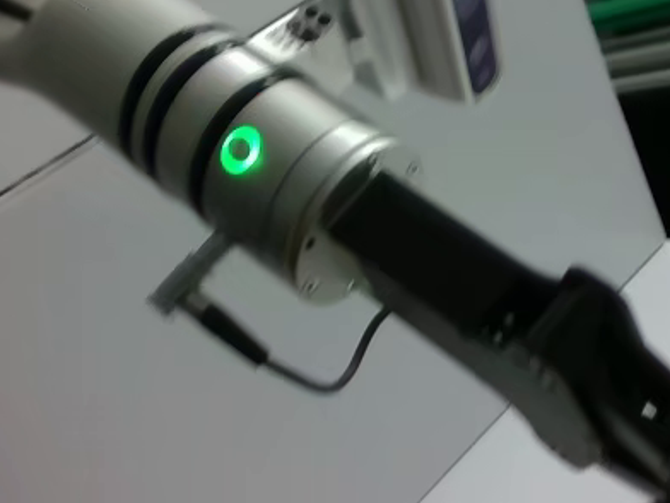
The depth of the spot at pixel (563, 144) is ninety-three centimetres.
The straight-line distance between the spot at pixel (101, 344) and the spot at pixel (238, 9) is twenty-six centimetres.
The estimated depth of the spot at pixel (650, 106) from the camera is two hundred eighty centimetres.
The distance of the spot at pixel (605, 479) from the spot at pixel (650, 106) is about two hundred fifteen centimetres.
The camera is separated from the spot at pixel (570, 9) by ninety-one centimetres.
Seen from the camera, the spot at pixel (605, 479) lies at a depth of eighty-three centimetres.
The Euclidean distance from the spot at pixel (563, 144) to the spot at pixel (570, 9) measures twelve centimetres.
